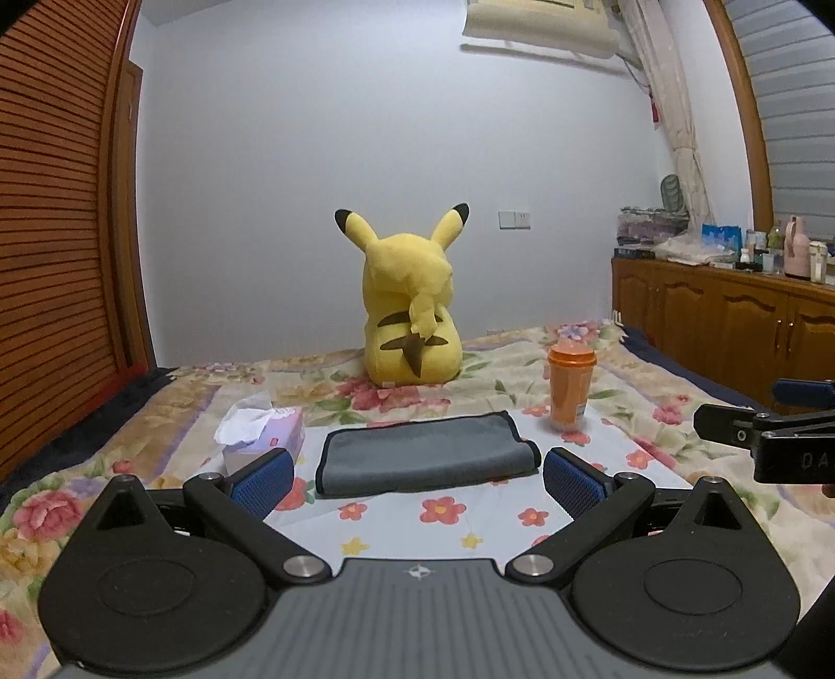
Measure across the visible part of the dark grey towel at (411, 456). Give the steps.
True size: about 28.9 cm
Opposite edges: (318, 467), (533, 443)
Size in the image = sqrt((533 - 318)^2 + (467 - 443)^2) = 216 px
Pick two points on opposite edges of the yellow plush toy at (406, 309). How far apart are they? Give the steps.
True size: about 34.4 cm
Opposite edges: (403, 233), (410, 384)
Size in the image = sqrt((410 - 403)^2 + (384 - 233)^2) = 151 px
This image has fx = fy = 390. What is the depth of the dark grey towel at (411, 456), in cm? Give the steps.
Depth = focal length * true size / size in the image = 390 * 28.9 / 216 = 52.2 cm
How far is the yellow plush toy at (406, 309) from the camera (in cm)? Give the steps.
Depth = focal length * true size / size in the image = 390 * 34.4 / 151 = 88.8 cm
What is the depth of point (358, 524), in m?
0.405
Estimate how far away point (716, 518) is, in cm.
7.1
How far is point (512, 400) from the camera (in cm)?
76.6
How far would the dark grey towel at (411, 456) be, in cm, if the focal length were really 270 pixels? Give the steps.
Depth = focal length * true size / size in the image = 270 * 28.9 / 216 = 36.1 cm
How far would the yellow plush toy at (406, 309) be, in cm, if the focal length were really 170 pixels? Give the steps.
Depth = focal length * true size / size in the image = 170 * 34.4 / 151 = 38.7 cm
